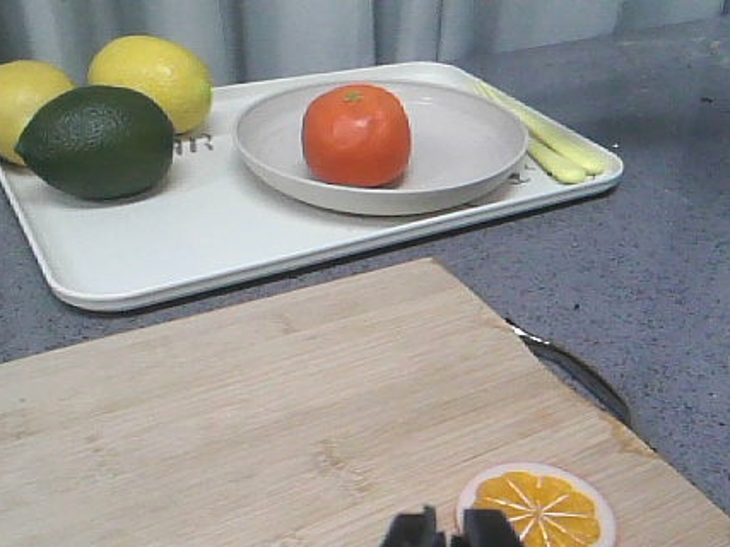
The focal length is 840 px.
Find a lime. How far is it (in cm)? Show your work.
Location: (98, 144)
Endpoints: (95, 86), (95, 199)
Size in pixels = 199 - 86 = 113 px
Real size: about 6.4 cm
Distance from the camera = focal length * real size / size in pixels = 840 * 6.4 / 113 = 47.6 cm
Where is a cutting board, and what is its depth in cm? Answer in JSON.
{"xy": [147, 508], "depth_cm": 30.7}
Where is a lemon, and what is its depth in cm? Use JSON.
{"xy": [156, 67], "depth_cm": 56.1}
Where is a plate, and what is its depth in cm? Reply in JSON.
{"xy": [467, 141], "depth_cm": 62.6}
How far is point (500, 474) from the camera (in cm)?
32.5
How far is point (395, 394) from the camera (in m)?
0.367
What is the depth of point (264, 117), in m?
0.599
